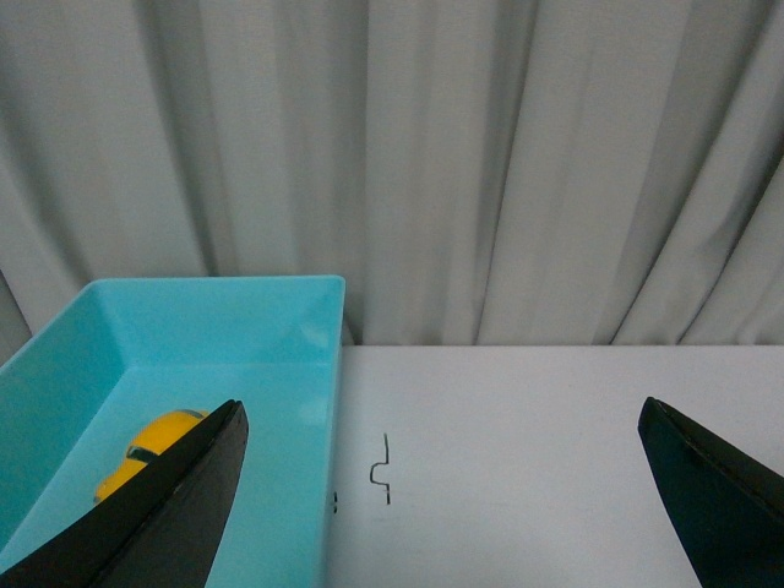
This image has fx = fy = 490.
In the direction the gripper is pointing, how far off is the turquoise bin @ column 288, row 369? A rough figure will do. 13 inches
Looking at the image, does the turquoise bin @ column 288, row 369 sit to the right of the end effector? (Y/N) N
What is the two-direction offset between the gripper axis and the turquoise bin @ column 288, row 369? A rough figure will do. left by 4 inches, down by 9 inches
